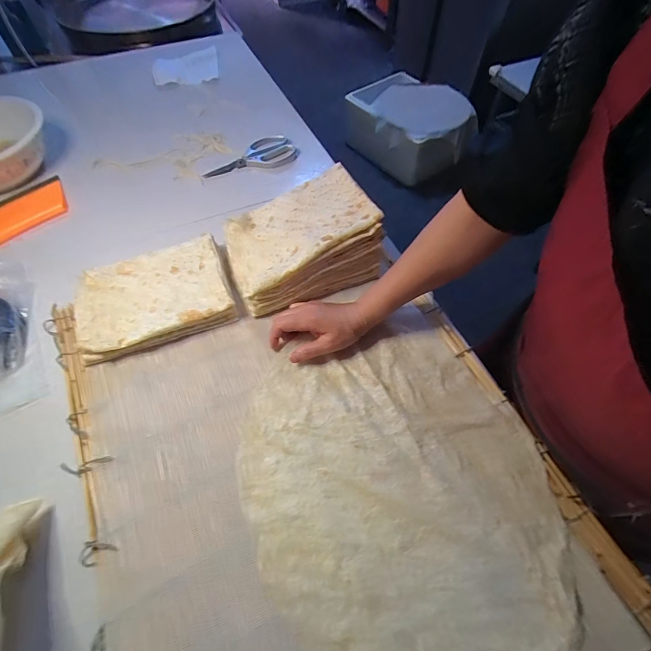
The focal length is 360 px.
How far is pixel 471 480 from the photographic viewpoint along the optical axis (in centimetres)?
42.9

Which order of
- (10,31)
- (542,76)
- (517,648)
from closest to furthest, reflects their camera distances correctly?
(542,76)
(517,648)
(10,31)

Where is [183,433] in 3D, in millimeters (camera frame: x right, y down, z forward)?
(-185, 141, 468)

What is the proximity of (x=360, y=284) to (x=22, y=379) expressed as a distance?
1.691 ft

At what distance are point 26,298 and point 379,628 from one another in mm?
682

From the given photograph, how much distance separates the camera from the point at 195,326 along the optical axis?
54.2 cm

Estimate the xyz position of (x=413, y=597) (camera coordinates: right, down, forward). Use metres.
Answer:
(0.093, 0.285, 0.376)

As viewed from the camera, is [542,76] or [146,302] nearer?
[542,76]

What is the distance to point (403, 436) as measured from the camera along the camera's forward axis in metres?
0.456

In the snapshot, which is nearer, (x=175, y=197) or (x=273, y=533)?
(x=273, y=533)

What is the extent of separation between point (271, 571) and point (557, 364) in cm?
35.3

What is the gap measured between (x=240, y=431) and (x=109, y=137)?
101.7 cm

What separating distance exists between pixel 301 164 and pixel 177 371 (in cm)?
54.6

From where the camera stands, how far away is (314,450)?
454 mm

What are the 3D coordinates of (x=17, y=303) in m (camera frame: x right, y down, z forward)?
(-0.490, -0.034, 0.571)

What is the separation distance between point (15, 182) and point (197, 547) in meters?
0.767

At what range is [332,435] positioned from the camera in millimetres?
464

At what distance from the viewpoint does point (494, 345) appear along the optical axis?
535 millimetres

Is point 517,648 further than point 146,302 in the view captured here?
No

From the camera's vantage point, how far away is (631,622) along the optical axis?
0.367m

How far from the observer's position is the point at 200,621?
364 mm

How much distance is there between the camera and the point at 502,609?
371mm

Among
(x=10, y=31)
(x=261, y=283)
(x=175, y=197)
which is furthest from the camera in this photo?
(x=10, y=31)
